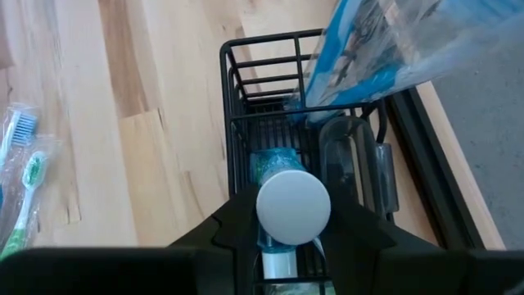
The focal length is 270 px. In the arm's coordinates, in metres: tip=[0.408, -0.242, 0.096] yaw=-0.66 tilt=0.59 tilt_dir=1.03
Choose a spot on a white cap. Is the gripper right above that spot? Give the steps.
White cap: at (293, 204)
Where the gripper would land: (288, 193)
Offset right in the picture ≈ 0.001 m
Offset up in the picture ≈ -0.004 m
Picture right, in the arm's axes = (cos(yaw), sin(yaw)) = (cos(-0.66), sin(-0.66)) = (0.790, -0.613)
Picture up, in the arm's axes = (-sin(yaw), cos(yaw)) = (0.613, 0.790)
Move = offset right × picture right + offset up × picture up = 0.001 × (0.790, -0.613) + (-0.004) × (0.613, 0.790) = (-0.002, -0.004) m
New position = tip + move = (0.408, -0.242) + (-0.002, -0.004) = (0.406, -0.246) m
Distance to move = √((-0.002)² + (-0.004)²) = 0.004 m
Lined up (within 0.02 m)? 0.004 < 0.02, so yes
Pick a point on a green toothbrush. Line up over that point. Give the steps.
Green toothbrush: at (33, 175)
Where the gripper would land: (288, 193)
Offset right in the picture ≈ -0.211 m
Offset up in the picture ≈ 0.020 m
Picture right, in the arm's axes = (cos(yaw), sin(yaw)) = (cos(-0.66), sin(-0.66)) = (0.790, -0.613)
Picture up, in the arm's axes = (-sin(yaw), cos(yaw)) = (0.613, 0.790)
Move = offset right × picture right + offset up × picture up = -0.211 × (0.790, -0.613) + 0.020 × (0.613, 0.790) = (-0.154, 0.145) m
New position = tip + move = (0.408, -0.242) + (-0.154, 0.145) = (0.254, -0.097) m
Distance to move = √((-0.154)² + 0.145²) = 0.212 m
Lined up before moving (within 0.02 m)? 0.212 ≥ 0.02, so no
